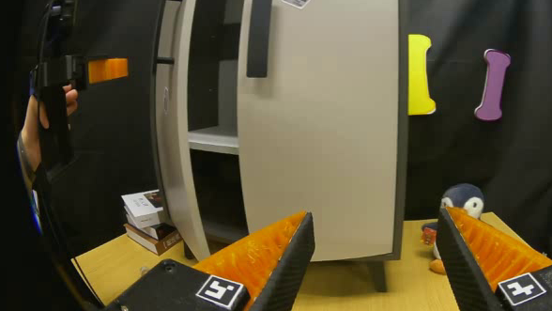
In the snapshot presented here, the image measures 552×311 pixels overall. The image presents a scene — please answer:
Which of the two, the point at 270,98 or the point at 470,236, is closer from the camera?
the point at 470,236

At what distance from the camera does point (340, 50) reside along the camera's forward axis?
32.2cm

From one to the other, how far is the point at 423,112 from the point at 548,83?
494 mm

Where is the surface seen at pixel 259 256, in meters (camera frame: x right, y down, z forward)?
(-0.011, 0.050, 0.117)

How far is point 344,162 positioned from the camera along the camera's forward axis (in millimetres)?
354

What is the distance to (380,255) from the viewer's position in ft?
1.26

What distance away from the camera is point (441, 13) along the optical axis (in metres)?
0.66

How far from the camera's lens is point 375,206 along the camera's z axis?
0.36 metres

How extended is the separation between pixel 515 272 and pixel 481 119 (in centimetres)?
87.7

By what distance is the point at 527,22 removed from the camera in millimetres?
554

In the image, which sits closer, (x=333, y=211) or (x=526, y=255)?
(x=526, y=255)

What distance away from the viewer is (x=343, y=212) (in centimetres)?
37.0

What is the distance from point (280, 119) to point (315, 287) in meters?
0.39

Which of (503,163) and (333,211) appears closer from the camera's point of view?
(333,211)

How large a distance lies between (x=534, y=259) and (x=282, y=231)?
117 millimetres

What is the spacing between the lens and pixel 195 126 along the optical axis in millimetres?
718

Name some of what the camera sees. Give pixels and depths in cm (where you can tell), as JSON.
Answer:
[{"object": "tall pale grey cabinet", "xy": [320, 65], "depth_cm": 32.9}, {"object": "white shelf", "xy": [216, 138]}, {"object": "plush penguin toy", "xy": [457, 202]}, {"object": "black vertical bar handle", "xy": [260, 29], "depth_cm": 31.6}]

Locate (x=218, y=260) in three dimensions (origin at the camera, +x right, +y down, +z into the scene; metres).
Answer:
(-0.029, 0.051, 0.112)
